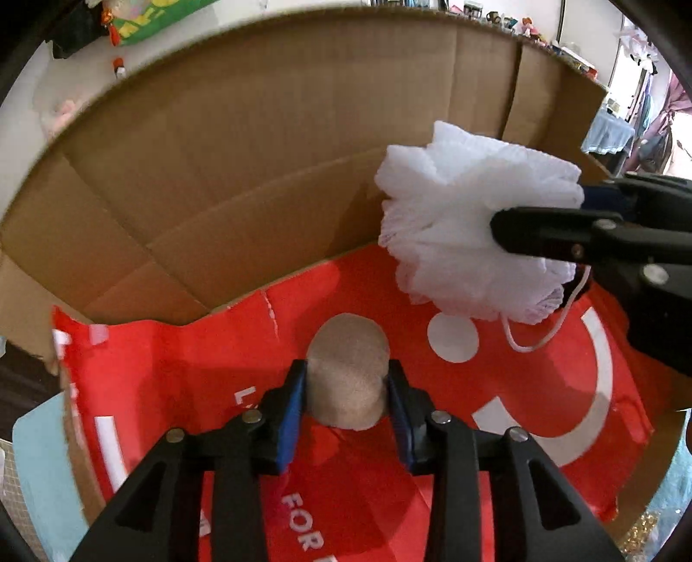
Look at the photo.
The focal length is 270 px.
Let me know how far beyond the point at x=513, y=265 the point at x=392, y=285 sits along the viewing direction. I need it in mm. -> 68 mm
Let me know how far beyond the point at x=320, y=448 the point at x=338, y=248 sits along the viewing direction. I need it in mm. -> 52 mm
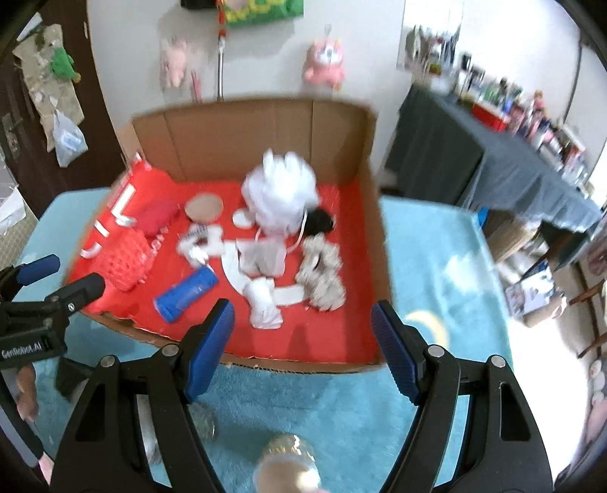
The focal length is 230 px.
Let me know how far beyond the point at x=398, y=286 the point at x=317, y=75 sits along the viewing direction. I need it in mm. -> 573 mm
Let me know how far beyond the point at x=438, y=322 the point at x=175, y=75 sits along the viewing direction. I need it in mm. -> 566 mm
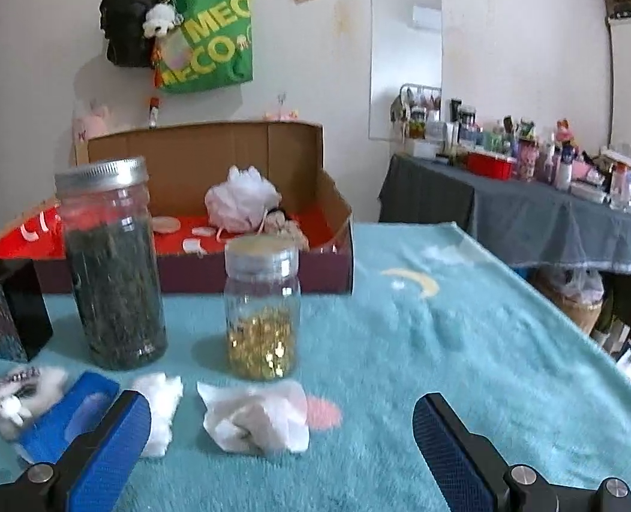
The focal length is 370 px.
Let me know how far beyond the point at x=261, y=202 the point at x=547, y=62 sits along the viewing direction. I need it in mm. -> 850 mm
Let me know how far beyond the point at x=468, y=171 the point at x=502, y=144 sits along the viewing direction. I need it in mm. -> 176 mm
